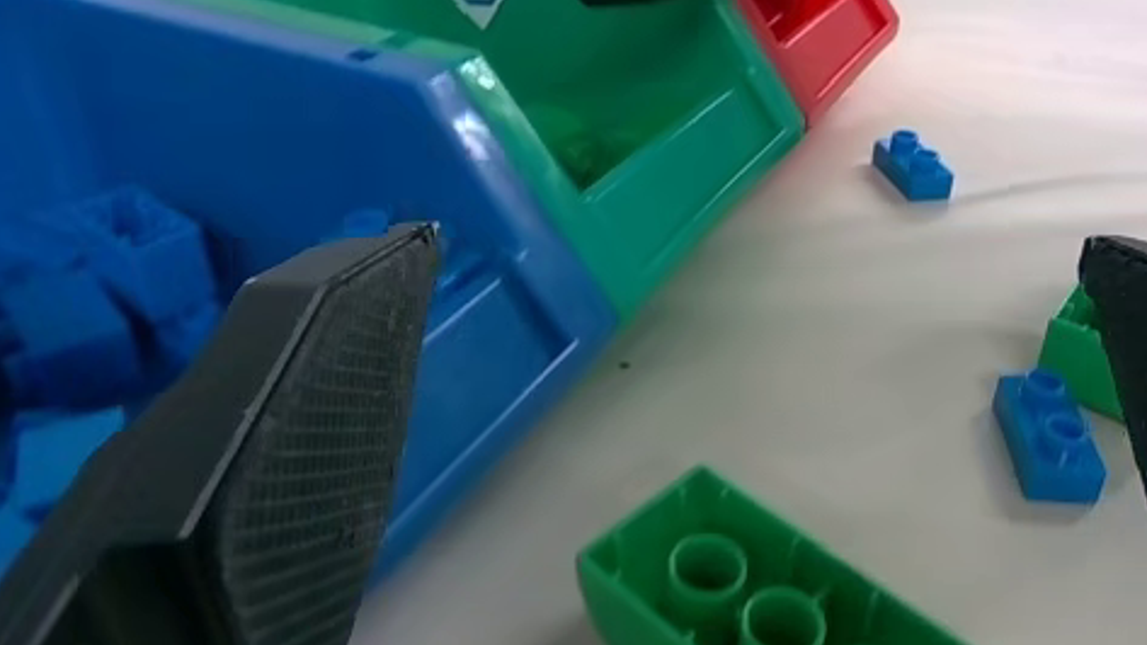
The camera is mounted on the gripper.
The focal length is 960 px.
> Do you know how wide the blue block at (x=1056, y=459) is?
1.8 centimetres
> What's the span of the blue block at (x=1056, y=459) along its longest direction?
3.0 centimetres
